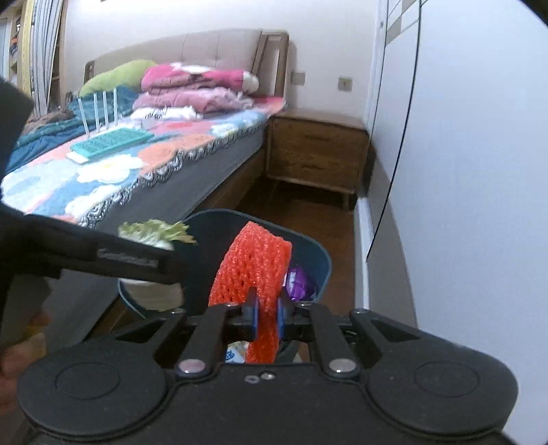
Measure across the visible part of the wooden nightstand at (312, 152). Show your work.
Real size ≈ 48.5 cm
Endpoints: (267, 141), (363, 166)
Size in pixels = √((363 − 267)² + (166 − 141)²) = 99 px
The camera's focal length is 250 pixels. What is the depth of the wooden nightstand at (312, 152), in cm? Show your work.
Depth = focal length × real size / size in pixels = 250 × 48.5 / 99 = 122.5 cm
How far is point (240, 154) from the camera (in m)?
0.957
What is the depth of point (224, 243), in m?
0.410
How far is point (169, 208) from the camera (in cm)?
56.2
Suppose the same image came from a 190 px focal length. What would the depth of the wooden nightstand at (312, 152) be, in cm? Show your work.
Depth = focal length × real size / size in pixels = 190 × 48.5 / 99 = 93.1 cm
